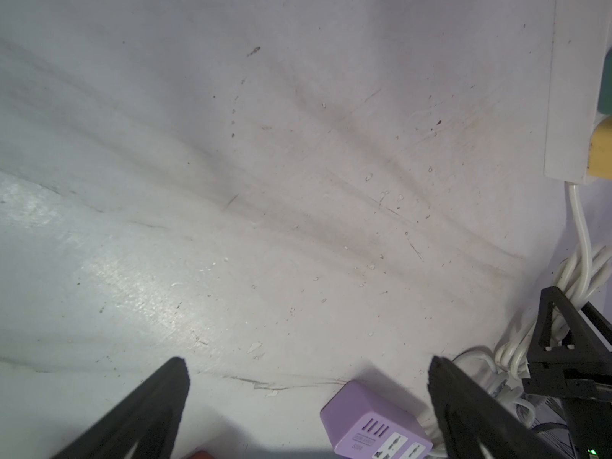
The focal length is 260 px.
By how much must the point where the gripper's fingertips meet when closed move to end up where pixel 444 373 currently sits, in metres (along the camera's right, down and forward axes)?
(0.046, -0.001, -0.006)

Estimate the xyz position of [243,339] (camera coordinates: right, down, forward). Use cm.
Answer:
(-4.5, 7.4, 18.7)

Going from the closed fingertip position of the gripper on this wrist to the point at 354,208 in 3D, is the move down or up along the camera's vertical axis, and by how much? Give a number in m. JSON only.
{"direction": "up", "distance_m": 0.063}

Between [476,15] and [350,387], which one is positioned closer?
[476,15]

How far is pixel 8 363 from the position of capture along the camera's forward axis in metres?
0.142

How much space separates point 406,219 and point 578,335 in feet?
0.770

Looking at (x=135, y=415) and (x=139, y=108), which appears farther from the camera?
(x=139, y=108)

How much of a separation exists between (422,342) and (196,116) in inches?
10.79

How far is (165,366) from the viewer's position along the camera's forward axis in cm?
8.8

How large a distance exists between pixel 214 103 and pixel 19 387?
0.182 metres

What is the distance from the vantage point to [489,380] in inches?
13.95

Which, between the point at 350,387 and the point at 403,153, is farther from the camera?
the point at 350,387

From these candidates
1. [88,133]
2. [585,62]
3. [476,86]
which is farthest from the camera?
[585,62]

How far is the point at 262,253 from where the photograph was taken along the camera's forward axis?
0.167m

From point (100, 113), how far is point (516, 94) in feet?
0.866

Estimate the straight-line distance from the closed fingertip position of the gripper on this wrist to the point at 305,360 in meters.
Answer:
0.132

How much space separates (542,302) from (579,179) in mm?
142

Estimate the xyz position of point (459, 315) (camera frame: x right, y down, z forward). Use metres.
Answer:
(0.163, 0.085, 0.270)

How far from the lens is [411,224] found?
19.9 cm

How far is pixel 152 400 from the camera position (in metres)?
0.078

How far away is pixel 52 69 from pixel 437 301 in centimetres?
29.8

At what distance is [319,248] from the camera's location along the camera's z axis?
17.9 centimetres

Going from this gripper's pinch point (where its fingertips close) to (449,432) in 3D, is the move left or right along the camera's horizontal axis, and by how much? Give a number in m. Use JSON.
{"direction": "right", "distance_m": 0.046}

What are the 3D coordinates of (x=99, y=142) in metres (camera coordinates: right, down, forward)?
(-0.094, -0.037, 0.119)

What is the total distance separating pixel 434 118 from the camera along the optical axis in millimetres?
171

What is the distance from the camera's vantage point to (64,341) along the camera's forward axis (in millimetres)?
147

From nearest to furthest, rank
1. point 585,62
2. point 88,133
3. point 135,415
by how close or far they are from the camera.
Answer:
point 135,415
point 88,133
point 585,62
